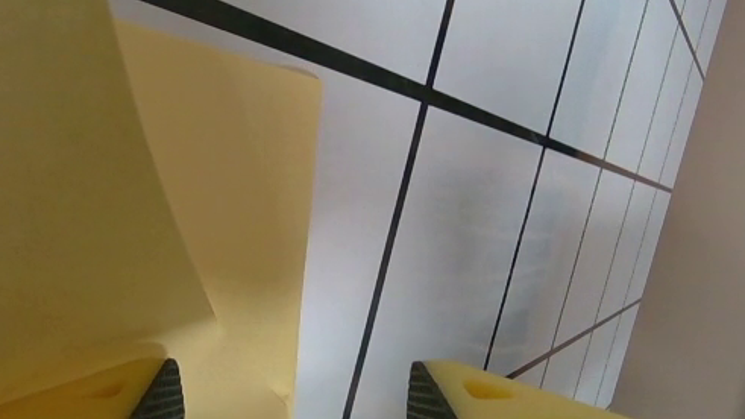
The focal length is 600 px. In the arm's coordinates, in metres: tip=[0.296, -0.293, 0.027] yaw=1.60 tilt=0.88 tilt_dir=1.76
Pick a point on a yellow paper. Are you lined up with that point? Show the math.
Yellow paper: pixel (70, 266)
Where the gripper would land if lowered vertically: (224, 347)
Offset right in the image ≈ -0.025 m
Offset up in the image ≈ 0.027 m
Image right, in the arm's axes = (cos(yaw), sin(yaw)) = (cos(1.60), sin(1.60)) = (-0.029, 1.000)
Image up, in the arm's axes = (-sin(yaw), cos(yaw)) = (-1.000, -0.029)
Move = offset right · image right + offset up · image up = -0.025 · (-0.029, 1.000) + 0.027 · (-1.000, -0.029) = (-0.026, -0.026) m
Target = tip + move = (0.296, -0.293) + (-0.026, -0.026) = (0.270, -0.319) m
Distance to move = √((-0.026)² + (-0.026)²) = 0.037 m
Lined up (within 0.02 m)? 0.037 ≥ 0.02, so no
